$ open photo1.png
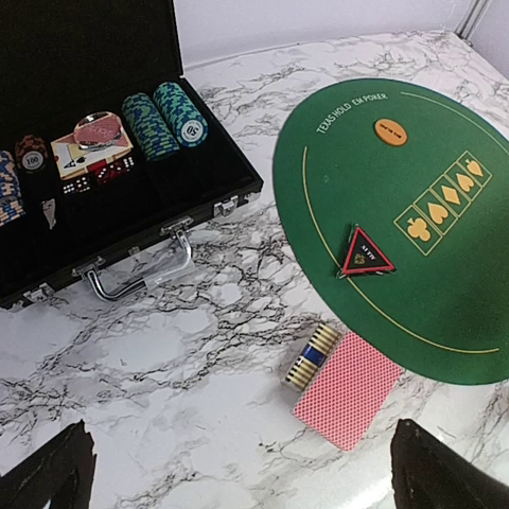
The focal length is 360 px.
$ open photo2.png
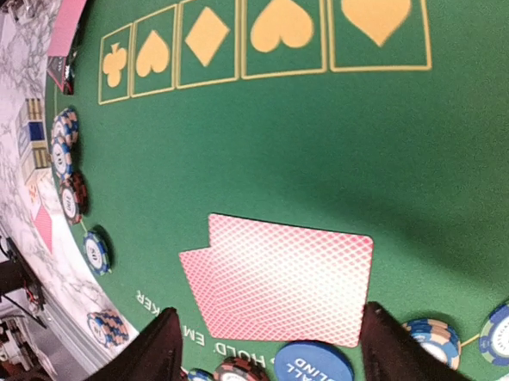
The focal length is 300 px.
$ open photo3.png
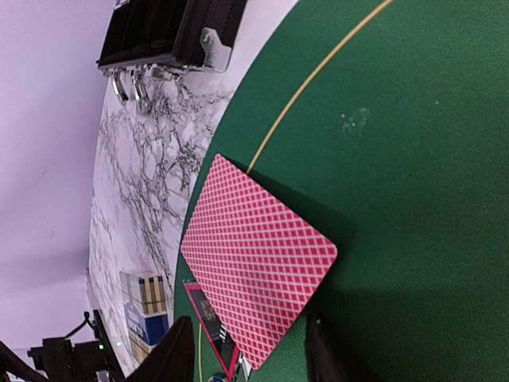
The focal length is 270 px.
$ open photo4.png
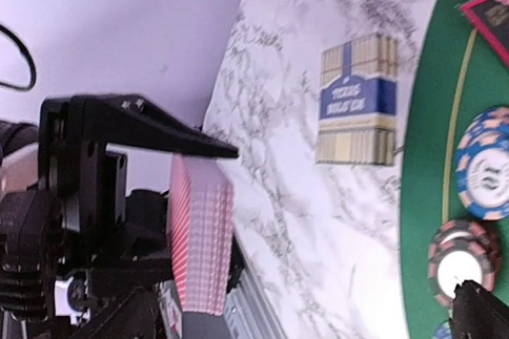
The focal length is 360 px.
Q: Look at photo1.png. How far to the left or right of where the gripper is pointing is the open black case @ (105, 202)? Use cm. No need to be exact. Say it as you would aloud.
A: Fourteen centimetres to the left.
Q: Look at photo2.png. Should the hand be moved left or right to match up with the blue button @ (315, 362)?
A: Right.
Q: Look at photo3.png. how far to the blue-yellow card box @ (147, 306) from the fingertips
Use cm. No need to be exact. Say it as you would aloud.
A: Thirteen centimetres.
